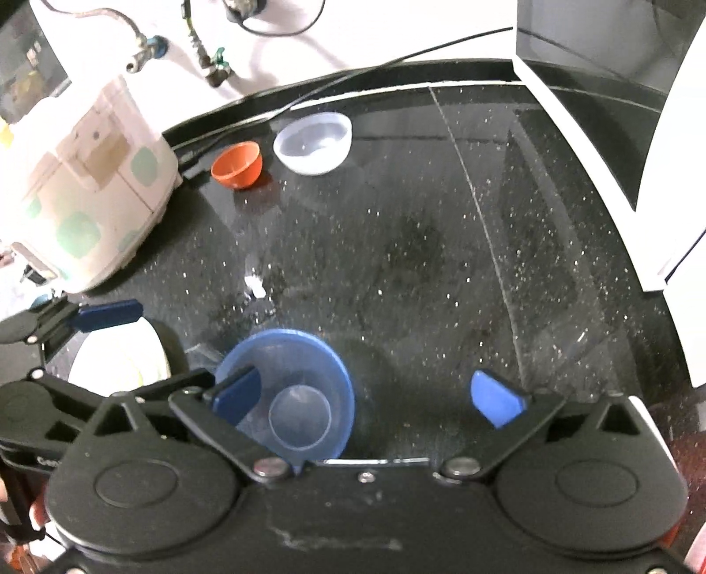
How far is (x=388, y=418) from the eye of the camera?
0.222m

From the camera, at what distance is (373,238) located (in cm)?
30.3

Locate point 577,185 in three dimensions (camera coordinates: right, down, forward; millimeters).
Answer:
(240, -117, 301)

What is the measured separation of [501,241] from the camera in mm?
280

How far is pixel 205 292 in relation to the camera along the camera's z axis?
0.305m

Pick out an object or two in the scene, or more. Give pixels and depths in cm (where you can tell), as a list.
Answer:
- white microwave (640, 111)
- pale clear bowl (313, 141)
- small orange bowl (237, 164)
- black speckled counter (419, 265): 28.1 cm
- rice cooker (88, 199): 25.3 cm
- translucent blue bowl (309, 362): 18.0 cm

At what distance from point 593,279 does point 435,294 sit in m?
0.150

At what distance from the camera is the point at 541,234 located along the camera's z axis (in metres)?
0.277

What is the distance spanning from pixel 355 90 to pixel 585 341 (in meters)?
0.456

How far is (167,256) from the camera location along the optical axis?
34.4 centimetres

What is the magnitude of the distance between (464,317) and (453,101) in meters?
0.339

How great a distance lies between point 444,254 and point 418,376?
11.0cm

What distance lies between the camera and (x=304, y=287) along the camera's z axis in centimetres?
28.8

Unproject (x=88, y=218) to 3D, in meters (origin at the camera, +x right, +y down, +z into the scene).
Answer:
(-0.302, -0.078, 0.262)

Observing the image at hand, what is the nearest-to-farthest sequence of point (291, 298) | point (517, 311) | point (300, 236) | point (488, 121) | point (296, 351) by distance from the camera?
point (296, 351), point (517, 311), point (291, 298), point (300, 236), point (488, 121)

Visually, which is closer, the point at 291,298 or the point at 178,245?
the point at 291,298

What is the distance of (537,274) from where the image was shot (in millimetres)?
258

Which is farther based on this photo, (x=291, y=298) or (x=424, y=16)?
(x=424, y=16)
